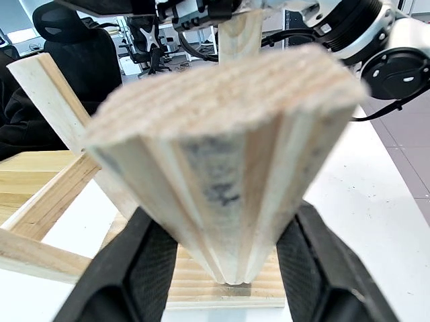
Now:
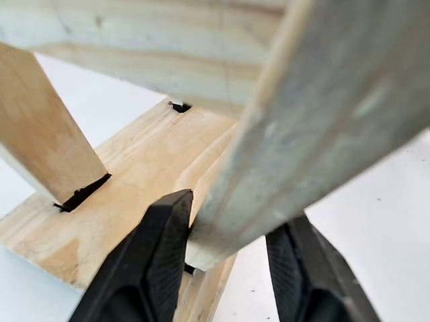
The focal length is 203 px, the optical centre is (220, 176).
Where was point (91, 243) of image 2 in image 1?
out of view
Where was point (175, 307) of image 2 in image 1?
on the gripper
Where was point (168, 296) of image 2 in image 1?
on the gripper
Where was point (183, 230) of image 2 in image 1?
on the gripper
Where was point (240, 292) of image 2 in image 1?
out of view
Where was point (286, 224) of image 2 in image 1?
on the gripper
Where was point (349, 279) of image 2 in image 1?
on the gripper
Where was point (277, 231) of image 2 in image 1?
on the gripper
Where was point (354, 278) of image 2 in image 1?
on the gripper
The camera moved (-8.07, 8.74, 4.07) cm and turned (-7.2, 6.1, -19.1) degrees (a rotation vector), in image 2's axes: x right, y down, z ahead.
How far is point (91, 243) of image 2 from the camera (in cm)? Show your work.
In image 1: out of view, so can't triangulate
Depth ~ 12.8 cm
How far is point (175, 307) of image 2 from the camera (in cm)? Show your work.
In image 1: it moves with the camera, so can't triangulate
Depth ~ 7.4 cm
